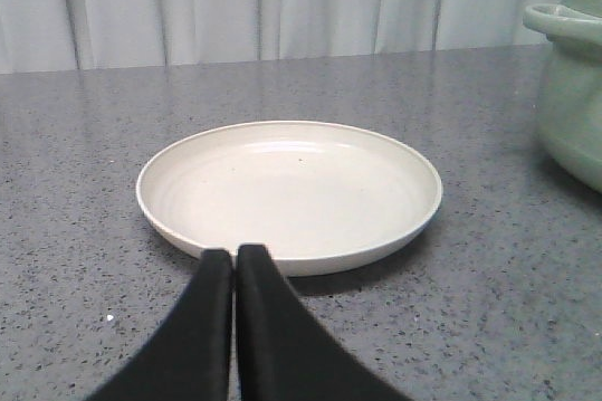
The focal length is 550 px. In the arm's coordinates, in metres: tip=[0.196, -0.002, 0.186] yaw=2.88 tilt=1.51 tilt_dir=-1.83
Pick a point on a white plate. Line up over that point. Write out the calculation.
White plate: at (289, 191)
Spot straight below the gripper: below the picture
Error right in the picture: about 0.042 m
Error up in the picture: about 0.245 m
Picture right, in the arm's axes = (cos(yaw), sin(yaw)) = (cos(2.88), sin(2.88)) = (-0.966, 0.259)
Picture up, in the arm's axes = (-sin(yaw), cos(yaw)) = (-0.259, -0.966)
Move = error right * picture right + error up * picture up = 0.042 * (-0.966, 0.259) + 0.245 * (-0.259, -0.966) = (-0.104, -0.226) m
New position = tip + move = (0.196, -0.002) + (-0.104, -0.226) = (0.092, -0.228) m
Length of the move = sqrt((-0.104)^2 + (-0.226)^2) = 0.249 m
Lined up before moving (within 0.02 m)? 0.249 >= 0.02, so no
